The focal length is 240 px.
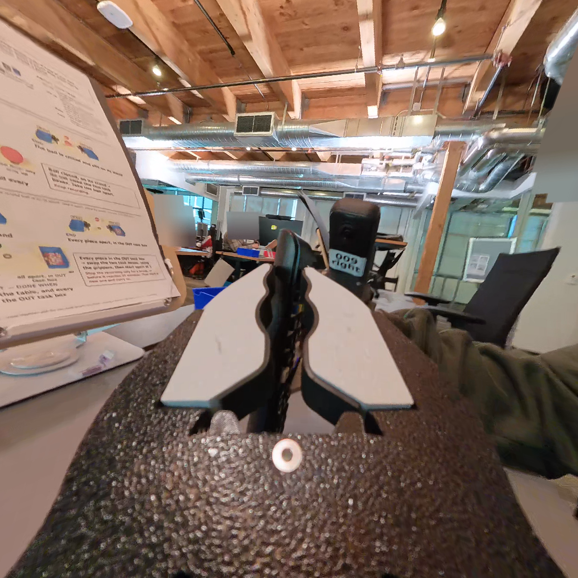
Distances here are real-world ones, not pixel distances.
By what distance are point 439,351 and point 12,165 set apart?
54.0cm

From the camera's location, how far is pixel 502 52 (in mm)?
2119

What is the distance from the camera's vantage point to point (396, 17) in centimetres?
254.1

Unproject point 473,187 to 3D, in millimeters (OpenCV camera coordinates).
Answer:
(3305, -1810, 4333)

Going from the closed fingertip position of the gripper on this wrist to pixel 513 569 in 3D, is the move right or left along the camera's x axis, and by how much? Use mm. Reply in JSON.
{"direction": "right", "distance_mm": 34}

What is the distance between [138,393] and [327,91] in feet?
16.277

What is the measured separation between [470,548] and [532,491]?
35.8 centimetres

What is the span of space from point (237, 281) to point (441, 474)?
0.299 ft

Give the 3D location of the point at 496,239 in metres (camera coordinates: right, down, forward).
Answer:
(1.398, -0.332, 1.636)

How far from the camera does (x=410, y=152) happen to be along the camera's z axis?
3.638m

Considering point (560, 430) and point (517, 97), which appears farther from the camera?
point (517, 97)

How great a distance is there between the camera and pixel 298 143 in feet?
12.553

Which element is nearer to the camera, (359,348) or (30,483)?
(359,348)

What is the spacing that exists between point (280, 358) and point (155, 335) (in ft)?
1.539

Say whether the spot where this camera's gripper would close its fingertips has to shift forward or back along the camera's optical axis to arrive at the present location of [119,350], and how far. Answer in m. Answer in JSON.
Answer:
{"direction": "forward", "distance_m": 0.278}

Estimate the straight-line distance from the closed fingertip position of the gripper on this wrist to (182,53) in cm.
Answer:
464.0

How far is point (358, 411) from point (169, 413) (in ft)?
0.156

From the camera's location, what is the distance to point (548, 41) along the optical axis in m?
2.544

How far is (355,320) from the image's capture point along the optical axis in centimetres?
8.9

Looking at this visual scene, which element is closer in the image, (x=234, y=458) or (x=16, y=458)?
(x=234, y=458)

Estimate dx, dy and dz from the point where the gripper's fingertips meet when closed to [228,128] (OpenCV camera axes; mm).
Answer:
(-991, -2646, 3861)

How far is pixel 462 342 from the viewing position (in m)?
0.288

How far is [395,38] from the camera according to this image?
109.22 inches

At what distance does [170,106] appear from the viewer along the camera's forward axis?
14.915ft

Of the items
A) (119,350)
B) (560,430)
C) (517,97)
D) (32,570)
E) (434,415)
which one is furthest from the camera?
(517,97)

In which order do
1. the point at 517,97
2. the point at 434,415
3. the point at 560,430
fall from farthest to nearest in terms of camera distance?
the point at 517,97 → the point at 560,430 → the point at 434,415

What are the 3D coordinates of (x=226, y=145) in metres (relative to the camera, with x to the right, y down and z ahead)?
(-1.120, -2.554, 4.326)
